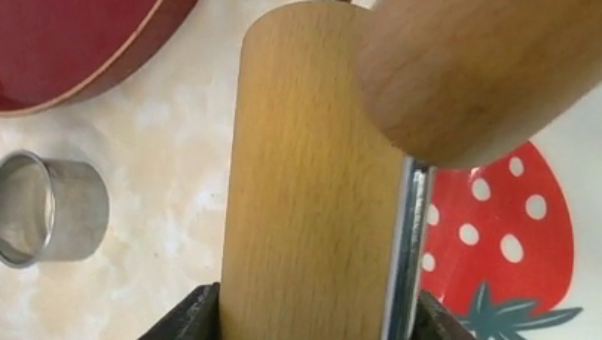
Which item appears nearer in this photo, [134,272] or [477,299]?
[477,299]

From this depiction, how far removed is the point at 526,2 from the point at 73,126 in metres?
0.331

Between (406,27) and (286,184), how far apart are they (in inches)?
2.10

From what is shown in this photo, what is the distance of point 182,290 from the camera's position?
1.010ft

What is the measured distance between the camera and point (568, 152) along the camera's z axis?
215mm

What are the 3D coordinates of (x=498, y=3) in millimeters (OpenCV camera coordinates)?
(20, -17, 68)

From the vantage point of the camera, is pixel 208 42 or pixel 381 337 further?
pixel 208 42

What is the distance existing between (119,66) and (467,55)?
270 mm

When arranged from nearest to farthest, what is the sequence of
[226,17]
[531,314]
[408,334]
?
[408,334] → [531,314] → [226,17]

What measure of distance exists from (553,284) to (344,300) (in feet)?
0.418

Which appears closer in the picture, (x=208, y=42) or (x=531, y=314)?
(x=531, y=314)

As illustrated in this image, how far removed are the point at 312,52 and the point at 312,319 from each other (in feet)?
0.184

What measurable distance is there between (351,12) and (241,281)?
0.203ft

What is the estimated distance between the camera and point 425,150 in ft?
0.280

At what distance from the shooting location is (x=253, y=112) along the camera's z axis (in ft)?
0.442

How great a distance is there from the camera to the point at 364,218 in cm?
12.0

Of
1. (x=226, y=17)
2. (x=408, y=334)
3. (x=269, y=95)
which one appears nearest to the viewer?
(x=408, y=334)

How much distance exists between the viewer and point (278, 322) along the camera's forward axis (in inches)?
4.37

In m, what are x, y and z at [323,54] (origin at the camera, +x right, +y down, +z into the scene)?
(0.005, -0.024, 0.135)

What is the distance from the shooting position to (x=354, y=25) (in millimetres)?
138

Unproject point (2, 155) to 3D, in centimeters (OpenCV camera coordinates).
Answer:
(-18.3, -0.9, 39.8)

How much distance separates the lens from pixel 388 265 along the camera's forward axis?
0.379 ft

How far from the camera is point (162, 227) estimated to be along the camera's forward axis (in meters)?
0.318
